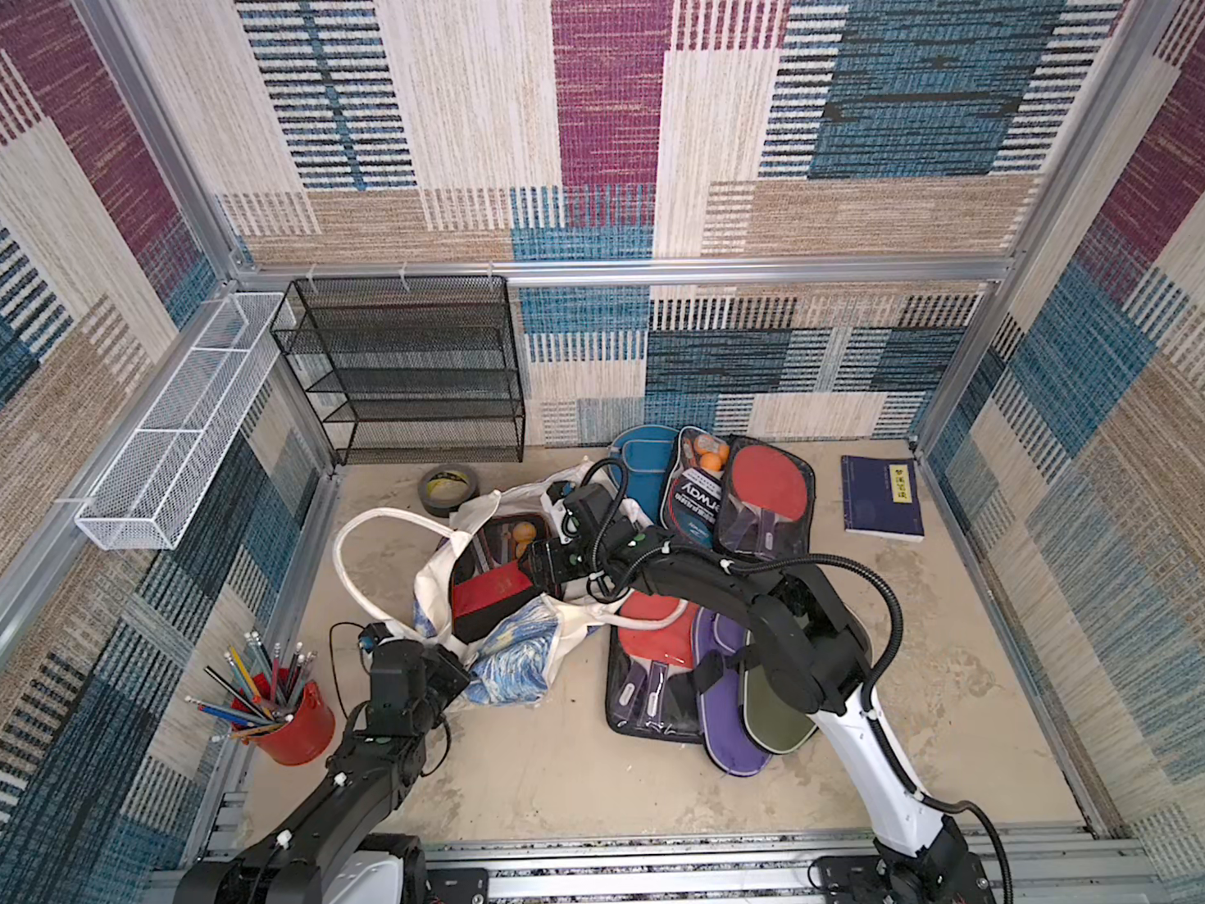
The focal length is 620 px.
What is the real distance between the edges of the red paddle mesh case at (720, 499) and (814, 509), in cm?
18.0
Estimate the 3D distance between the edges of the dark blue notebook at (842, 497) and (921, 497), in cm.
14.3
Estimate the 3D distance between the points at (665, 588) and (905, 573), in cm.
52.6
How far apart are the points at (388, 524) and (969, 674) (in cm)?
87.0
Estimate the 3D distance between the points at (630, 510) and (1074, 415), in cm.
63.2
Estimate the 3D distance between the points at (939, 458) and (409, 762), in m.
1.10
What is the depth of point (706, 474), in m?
1.11
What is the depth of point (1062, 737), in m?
0.92
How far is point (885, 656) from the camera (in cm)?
57.4
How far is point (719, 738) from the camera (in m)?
0.83
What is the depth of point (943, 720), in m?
0.89
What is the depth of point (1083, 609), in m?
0.87
